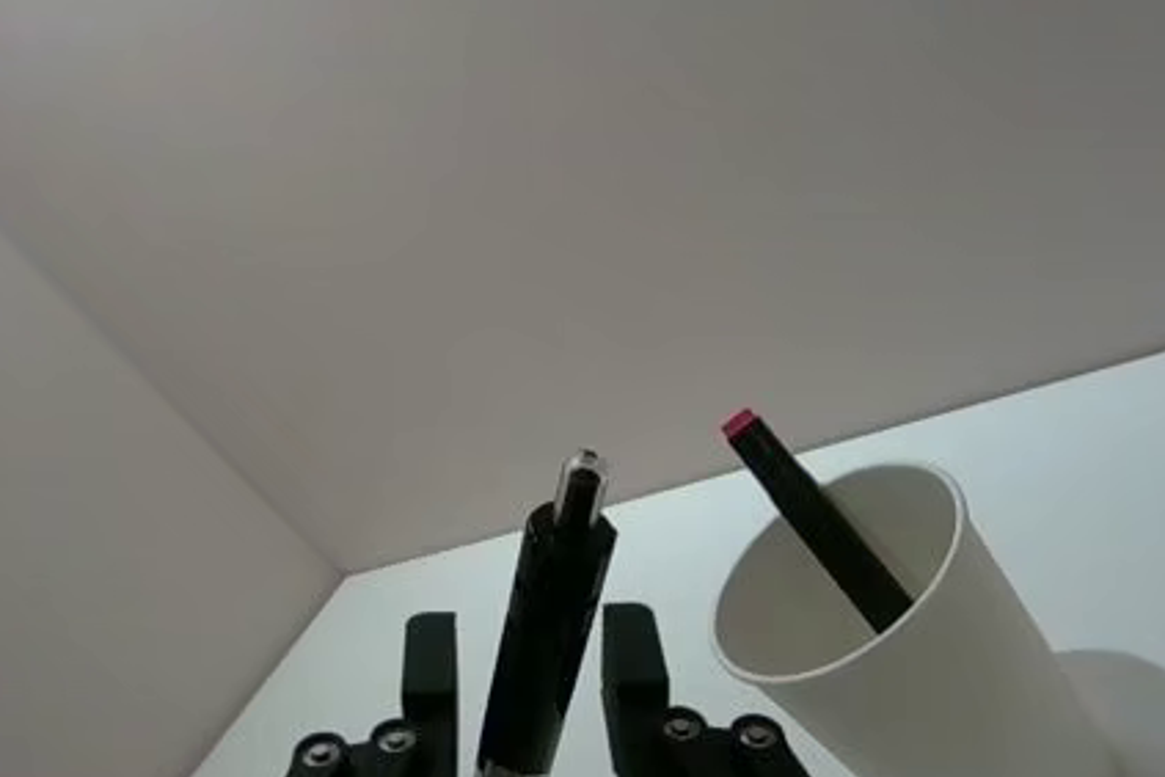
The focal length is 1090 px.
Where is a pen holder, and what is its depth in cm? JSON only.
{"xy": [954, 709], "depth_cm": 30.4}
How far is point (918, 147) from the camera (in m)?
0.495
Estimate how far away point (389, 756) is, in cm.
14.7
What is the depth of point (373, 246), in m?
0.717
